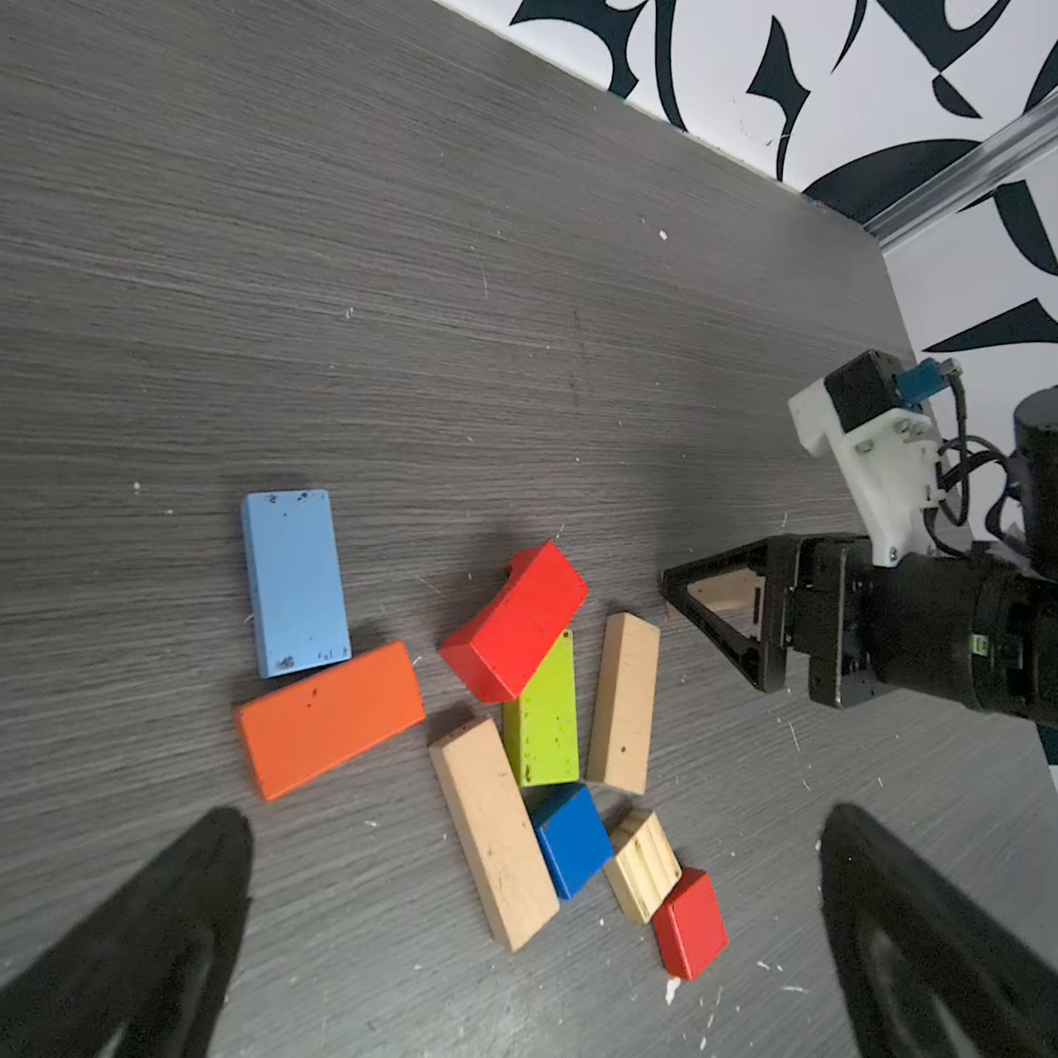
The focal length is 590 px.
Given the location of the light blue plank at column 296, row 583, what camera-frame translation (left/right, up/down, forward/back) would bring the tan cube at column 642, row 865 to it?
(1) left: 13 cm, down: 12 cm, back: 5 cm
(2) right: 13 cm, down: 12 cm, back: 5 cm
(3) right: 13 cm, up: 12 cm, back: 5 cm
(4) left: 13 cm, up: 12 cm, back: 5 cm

4

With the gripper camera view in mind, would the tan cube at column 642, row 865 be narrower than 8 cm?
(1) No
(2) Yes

2

